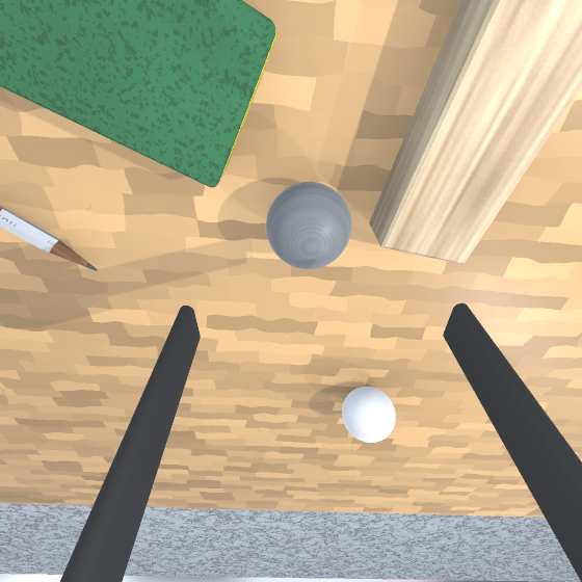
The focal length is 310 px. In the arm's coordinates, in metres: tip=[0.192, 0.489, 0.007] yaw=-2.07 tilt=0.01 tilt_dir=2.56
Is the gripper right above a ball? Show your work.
Ball: pixel (309, 226)
Going straight down, the gripper lands at: (313, 253)
Error right in the image: about -0.002 m
Error up in the image: about 0.012 m
Image right, in the arm's axes = (cos(yaw), sin(yaw)) = (cos(-2.07), sin(-2.07)) = (-0.479, -0.878)
Image up, in the arm's axes = (-sin(yaw), cos(yaw)) = (0.878, -0.479)
Move = error right * image right + error up * image up = -0.002 * (-0.479, -0.878) + 0.012 * (0.878, -0.479) = (0.011, -0.004) m
Target = tip + move = (0.192, 0.489) + (0.011, -0.004) = (0.203, 0.485) m
Length of the move = sqrt(0.011^2 + (-0.004)^2) = 0.012 m
Lined up (within 0.02 m)? 0.012 < 0.02, so yes
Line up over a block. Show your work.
Block: pixel (479, 123)
Going straight down, the gripper lands at: (313, 253)
Error right in the image: about 0.058 m
Error up in the image: about 0.048 m
Image right, in the arm's axes = (cos(yaw), sin(yaw)) = (cos(-2.07), sin(-2.07)) = (-0.479, -0.878)
Image up, in the arm's axes = (-sin(yaw), cos(yaw)) = (0.878, -0.479)
Move = error right * image right + error up * image up = 0.058 * (-0.479, -0.878) + 0.048 * (0.878, -0.479) = (0.014, -0.074) m
Target = tip + move = (0.192, 0.489) + (0.014, -0.074) = (0.206, 0.415) m
Length of the move = sqrt(0.014^2 + (-0.074)^2) = 0.075 m
Lined up before moving (within 0.02 m)? 0.075 >= 0.02, so no
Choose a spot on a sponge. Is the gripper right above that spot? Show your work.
Sponge: pixel (142, 72)
Going straight down, the gripper lands at: (313, 253)
Error right in the image: about -0.060 m
Error up in the image: about 0.063 m
Image right, in the arm's axes = (cos(yaw), sin(yaw)) = (cos(-2.07), sin(-2.07)) = (-0.479, -0.878)
Image up, in the arm's axes = (-sin(yaw), cos(yaw)) = (0.878, -0.479)
Move = error right * image right + error up * image up = -0.060 * (-0.479, -0.878) + 0.063 * (0.878, -0.479) = (0.084, 0.023) m
Target = tip + move = (0.192, 0.489) + (0.084, 0.023) = (0.276, 0.512) m
Length of the move = sqrt(0.084^2 + 0.023^2) = 0.087 m
Lined up (within 0.02 m)? 0.087 >= 0.02, so no
